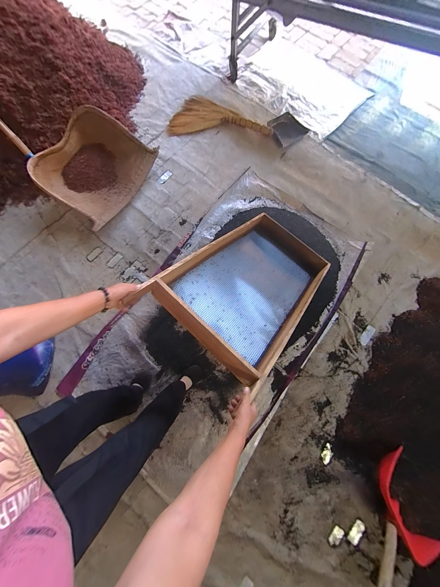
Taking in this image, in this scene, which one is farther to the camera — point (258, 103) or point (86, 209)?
point (258, 103)

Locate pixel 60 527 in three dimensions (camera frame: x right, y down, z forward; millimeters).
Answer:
(-193, 283, 234)

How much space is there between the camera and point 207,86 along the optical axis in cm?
147.4

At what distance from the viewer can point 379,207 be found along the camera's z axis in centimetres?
126.3

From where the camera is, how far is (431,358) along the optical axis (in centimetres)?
101.2

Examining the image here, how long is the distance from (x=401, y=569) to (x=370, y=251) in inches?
57.99

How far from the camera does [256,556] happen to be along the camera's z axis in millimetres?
885

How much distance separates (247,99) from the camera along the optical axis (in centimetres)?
147.3

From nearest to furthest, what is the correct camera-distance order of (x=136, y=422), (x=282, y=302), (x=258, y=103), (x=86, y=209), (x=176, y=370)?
(x=136, y=422), (x=282, y=302), (x=176, y=370), (x=86, y=209), (x=258, y=103)

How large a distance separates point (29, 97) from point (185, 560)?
6.614 feet

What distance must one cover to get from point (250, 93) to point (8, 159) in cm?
170.3

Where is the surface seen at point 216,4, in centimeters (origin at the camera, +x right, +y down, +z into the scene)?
(-3.1, -230.2, 154.0)

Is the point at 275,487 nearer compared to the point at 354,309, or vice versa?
the point at 275,487

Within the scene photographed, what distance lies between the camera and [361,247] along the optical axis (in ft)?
3.895

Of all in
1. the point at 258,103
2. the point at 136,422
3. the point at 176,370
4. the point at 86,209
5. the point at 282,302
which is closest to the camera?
the point at 136,422

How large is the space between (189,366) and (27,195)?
5.004 ft

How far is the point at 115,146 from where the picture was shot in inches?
50.72

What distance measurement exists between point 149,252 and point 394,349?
1534 millimetres

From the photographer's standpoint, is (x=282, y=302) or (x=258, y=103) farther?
(x=258, y=103)

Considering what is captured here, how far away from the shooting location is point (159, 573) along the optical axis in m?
0.211

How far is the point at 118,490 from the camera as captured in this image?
51.5 centimetres

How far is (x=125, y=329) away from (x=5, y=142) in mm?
1332

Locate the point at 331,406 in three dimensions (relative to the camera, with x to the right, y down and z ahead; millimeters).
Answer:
(598, 605, 1038)
